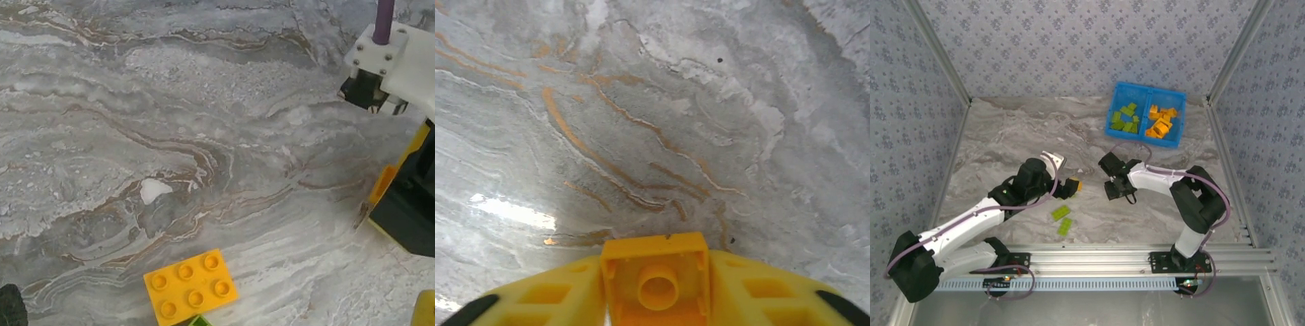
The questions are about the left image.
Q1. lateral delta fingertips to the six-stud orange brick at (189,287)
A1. 1.3 centimeters left.

